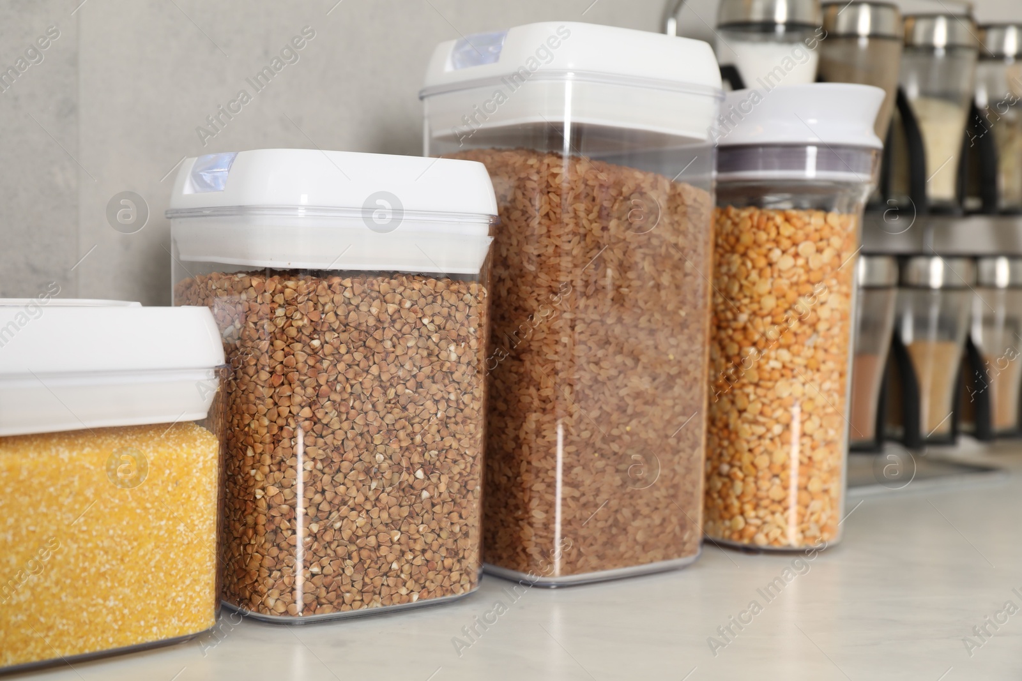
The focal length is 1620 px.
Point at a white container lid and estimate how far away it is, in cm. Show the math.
Pixel: (332, 210)
Opposite edges: (170, 207), (495, 214)
Size in pixels = √((495 − 170)² + (214 − 207)²) = 325 px
True size ≈ 11.3 cm
Depth = focal length × true size ÷ size in pixels = 1620 × 11.3 ÷ 325 = 56.3 cm
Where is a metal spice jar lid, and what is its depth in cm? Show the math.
Pixel: (938, 272)
Opposite edges: (902, 272), (975, 272)
Size in pixels = 975 − 902 = 73 px
True size ≈ 3.7 cm
Depth = focal length × true size ÷ size in pixels = 1620 × 3.7 ÷ 73 = 82.1 cm
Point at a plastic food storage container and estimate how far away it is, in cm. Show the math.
Pixel: (589, 288)
Opposite edges: (577, 27), (605, 578)
Size in pixels = √((605 − 577)² + (578 − 27)²) = 552 px
True size ≈ 21.0 cm
Depth = focal length × true size ÷ size in pixels = 1620 × 21.0 ÷ 552 = 61.6 cm
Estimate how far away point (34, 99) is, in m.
0.62
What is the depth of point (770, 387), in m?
0.67
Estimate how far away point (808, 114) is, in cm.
66.8
